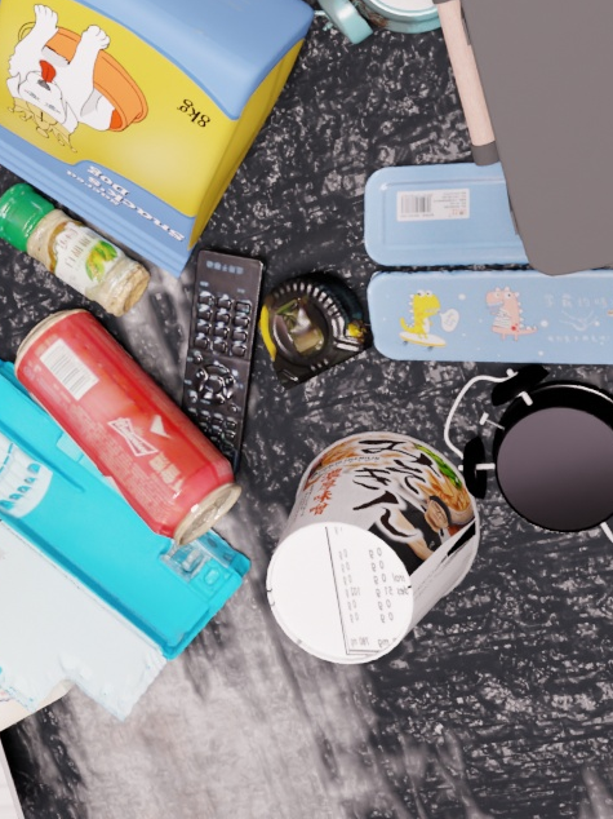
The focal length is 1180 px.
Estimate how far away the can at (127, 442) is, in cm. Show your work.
Opposite edges: (33, 327), (215, 523)
Real span ≈ 17.6 cm
Span in pixels = sqrt((215 - 33)^2 + (523 - 327)^2) = 267 px
Distance from the camera = focal length * real span / span in pixels = 1180 * 17.6 / 267 = 77.8 cm
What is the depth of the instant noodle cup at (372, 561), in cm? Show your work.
Opposite edges: (369, 431), (369, 662)
Real span ≈ 14.1 cm
Span in pixels = 662 - 431 = 231 px
Distance from the camera = focal length * real span / span in pixels = 1180 * 14.1 / 231 = 72.0 cm
